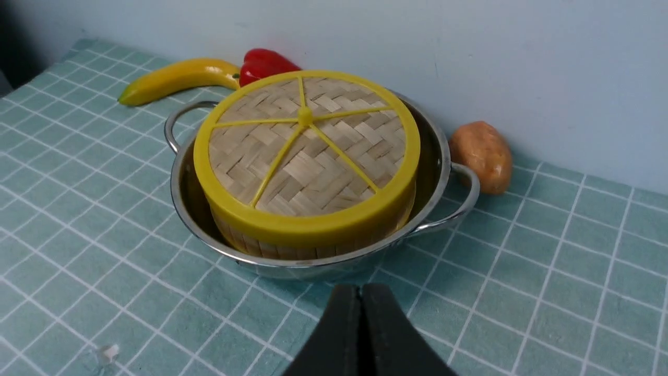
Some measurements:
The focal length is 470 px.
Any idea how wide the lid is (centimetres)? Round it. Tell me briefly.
roughly 22cm
